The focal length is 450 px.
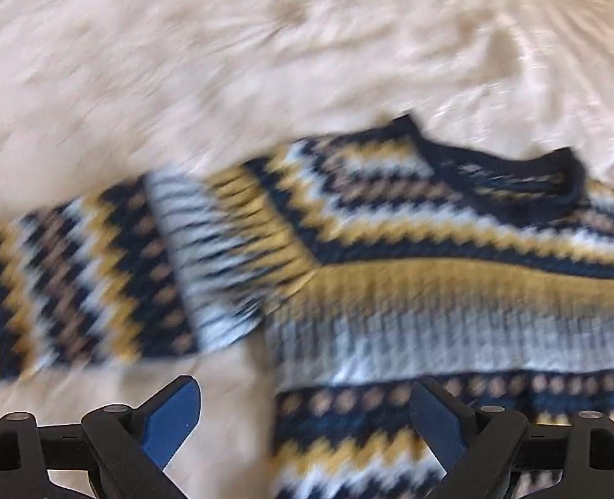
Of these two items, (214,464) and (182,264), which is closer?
(214,464)

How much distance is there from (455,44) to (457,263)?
0.347 metres

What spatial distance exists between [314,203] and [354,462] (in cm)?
18.3

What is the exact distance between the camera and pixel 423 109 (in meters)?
0.410

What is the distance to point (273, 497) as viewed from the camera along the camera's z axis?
0.208 metres

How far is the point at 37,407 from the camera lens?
22.3 cm

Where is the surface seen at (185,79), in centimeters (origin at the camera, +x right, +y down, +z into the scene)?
(-11.4, -16.3, 39.8)

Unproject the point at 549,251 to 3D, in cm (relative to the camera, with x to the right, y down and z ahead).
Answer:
(20.0, -0.1, 33.4)

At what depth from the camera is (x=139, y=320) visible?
0.264 metres

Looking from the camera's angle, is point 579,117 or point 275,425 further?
point 579,117

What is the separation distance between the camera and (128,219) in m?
0.288

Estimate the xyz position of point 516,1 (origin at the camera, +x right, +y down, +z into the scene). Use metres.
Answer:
(0.384, -0.469, 0.681)

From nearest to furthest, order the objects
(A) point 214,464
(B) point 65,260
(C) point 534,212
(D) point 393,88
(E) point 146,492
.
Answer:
(E) point 146,492, (A) point 214,464, (B) point 65,260, (C) point 534,212, (D) point 393,88

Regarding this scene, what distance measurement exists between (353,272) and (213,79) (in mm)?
234

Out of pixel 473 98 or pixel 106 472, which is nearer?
pixel 106 472

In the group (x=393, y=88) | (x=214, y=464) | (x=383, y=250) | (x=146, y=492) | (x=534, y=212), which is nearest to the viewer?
(x=146, y=492)

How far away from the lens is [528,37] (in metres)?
0.575

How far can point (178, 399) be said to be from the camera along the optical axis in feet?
0.394

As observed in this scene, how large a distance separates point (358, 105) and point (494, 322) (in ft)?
0.746

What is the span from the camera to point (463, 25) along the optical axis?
55.6cm

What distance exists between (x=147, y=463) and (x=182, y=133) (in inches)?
12.65

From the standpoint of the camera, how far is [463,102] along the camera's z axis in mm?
428
